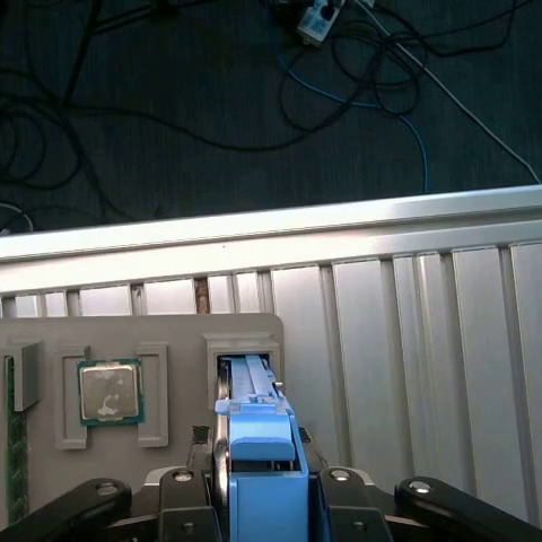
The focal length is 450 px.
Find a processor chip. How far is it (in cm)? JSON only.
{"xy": [110, 383], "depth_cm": 25.7}
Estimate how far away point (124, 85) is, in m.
1.11
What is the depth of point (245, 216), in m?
0.28
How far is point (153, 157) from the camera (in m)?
1.11
